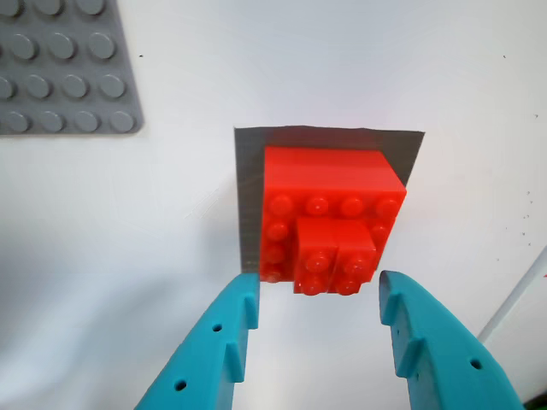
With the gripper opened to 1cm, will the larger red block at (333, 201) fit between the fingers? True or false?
false
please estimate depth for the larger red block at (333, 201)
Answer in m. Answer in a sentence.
Along the camera's viewing axis, the larger red block at (333, 201) is 0.065m out.
